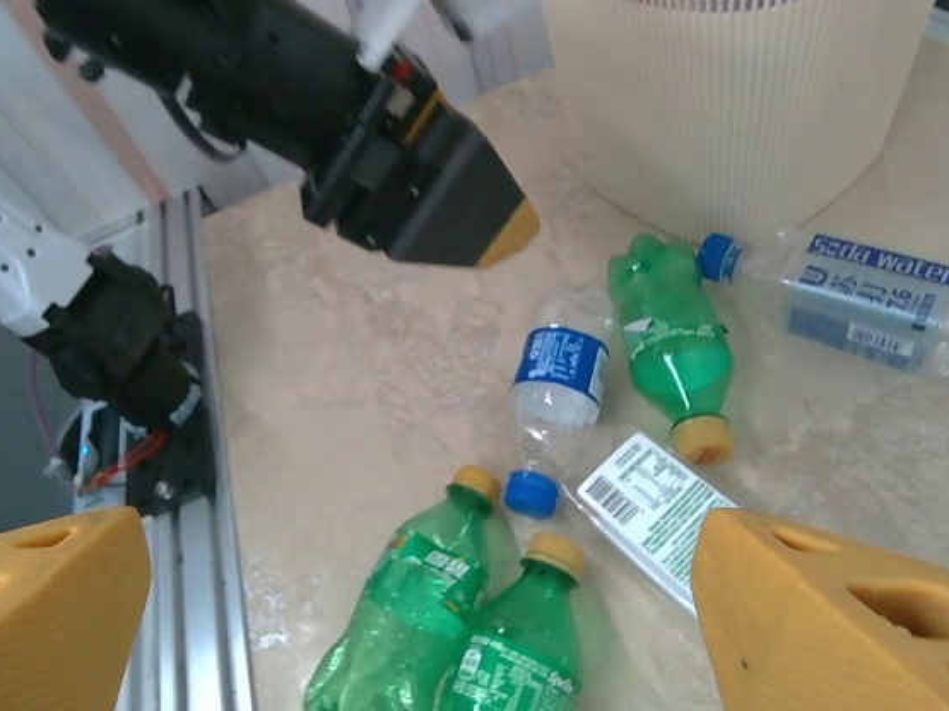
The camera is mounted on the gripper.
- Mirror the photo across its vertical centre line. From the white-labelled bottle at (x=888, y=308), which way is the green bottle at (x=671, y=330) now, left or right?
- right
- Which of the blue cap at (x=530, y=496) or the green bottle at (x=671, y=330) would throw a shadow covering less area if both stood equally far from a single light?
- the blue cap
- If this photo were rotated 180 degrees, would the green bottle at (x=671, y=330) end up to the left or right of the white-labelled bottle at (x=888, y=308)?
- right
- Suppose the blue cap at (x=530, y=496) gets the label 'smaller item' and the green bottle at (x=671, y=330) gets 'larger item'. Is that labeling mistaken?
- no
